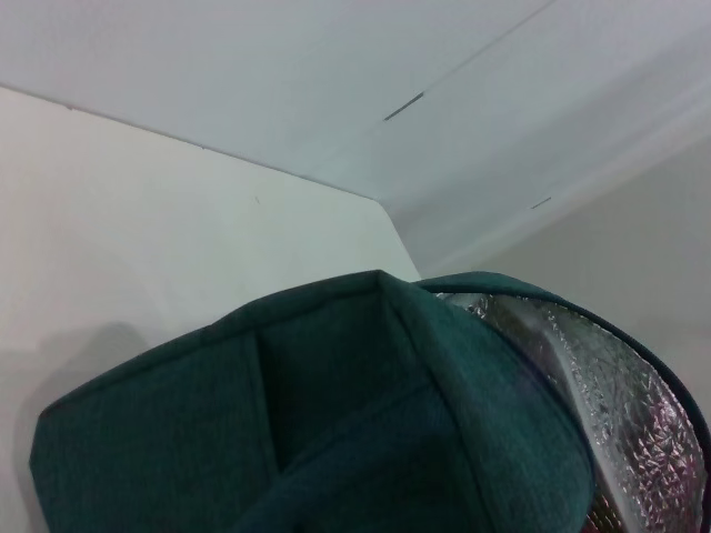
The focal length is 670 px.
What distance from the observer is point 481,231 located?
4.246 feet

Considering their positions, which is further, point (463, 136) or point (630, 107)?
point (630, 107)

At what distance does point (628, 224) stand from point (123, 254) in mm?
1349

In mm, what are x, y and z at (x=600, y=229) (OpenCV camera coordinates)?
(566, -92, 1533)

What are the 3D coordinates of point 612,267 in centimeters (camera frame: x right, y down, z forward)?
(59.1, -0.7, 152.7)

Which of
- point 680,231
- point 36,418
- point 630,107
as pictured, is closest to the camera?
point 36,418

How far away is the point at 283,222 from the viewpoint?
23.59 inches

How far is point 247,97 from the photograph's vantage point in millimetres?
499

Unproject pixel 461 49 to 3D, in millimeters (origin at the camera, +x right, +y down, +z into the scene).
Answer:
(95, -186, 574)

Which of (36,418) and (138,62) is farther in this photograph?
(138,62)

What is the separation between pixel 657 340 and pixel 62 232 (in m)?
1.428

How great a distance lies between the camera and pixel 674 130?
4.038 ft

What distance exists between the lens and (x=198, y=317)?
0.426m

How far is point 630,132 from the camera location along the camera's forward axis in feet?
3.600

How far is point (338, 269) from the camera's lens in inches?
25.57

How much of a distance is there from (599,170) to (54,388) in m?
1.152

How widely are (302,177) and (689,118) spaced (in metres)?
0.836

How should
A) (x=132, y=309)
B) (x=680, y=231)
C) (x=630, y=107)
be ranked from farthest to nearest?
(x=680, y=231), (x=630, y=107), (x=132, y=309)

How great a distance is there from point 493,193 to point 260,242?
2.022 feet

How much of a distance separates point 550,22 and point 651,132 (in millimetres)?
657

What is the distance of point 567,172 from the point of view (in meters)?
1.162

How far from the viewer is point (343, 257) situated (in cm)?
67.8

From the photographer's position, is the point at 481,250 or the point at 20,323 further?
the point at 481,250
